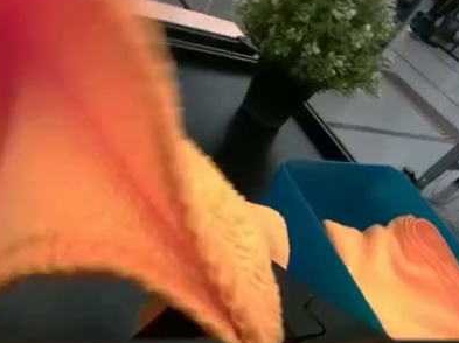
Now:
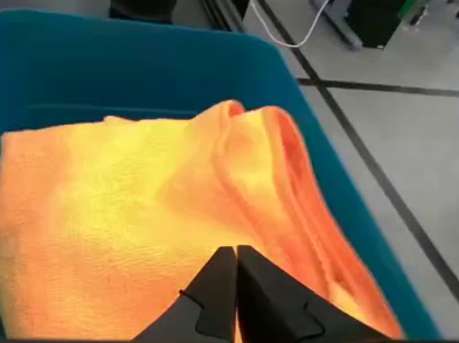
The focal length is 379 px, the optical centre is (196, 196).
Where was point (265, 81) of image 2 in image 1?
[390, 189]
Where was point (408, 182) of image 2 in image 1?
hidden
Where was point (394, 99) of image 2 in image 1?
hidden
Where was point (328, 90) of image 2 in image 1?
hidden
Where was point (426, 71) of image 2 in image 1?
[342, 108]
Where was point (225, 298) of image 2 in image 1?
on the gripper
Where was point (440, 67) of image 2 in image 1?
[352, 104]
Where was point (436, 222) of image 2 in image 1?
hidden
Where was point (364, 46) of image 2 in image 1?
hidden
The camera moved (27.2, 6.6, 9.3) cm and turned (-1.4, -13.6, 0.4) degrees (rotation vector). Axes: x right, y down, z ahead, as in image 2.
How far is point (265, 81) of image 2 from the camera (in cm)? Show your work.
Same point in image 1: (390, 189)
Lens distortion: small
With the camera's turn undone = (390, 189) rotated by (1.4, 13.6, -0.4) degrees = (522, 176)
Shift in x = 522 - 265 = 257 px
Pixels from centre = 522 - 196 = 326 px
Depth = (focal length · move right - pixels from centre · move ahead) / shift = (379 · 27.2 - 326 · 9.3) / 257 = (10308.8 - 3031.8) / 257 = 7277 / 257 = 28.3 cm
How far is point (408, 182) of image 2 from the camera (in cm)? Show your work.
Same point in image 1: hidden, so can't triangulate
Depth ≈ 173.3 cm
